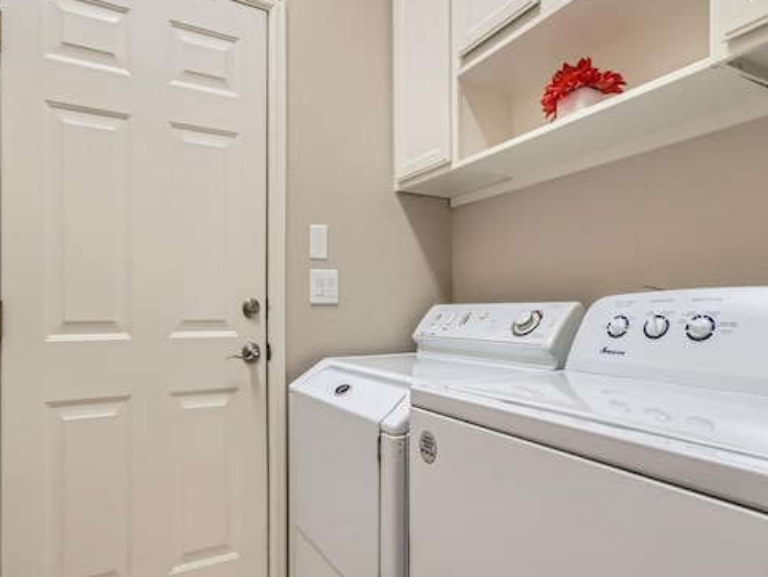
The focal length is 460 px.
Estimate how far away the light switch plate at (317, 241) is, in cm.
166.9
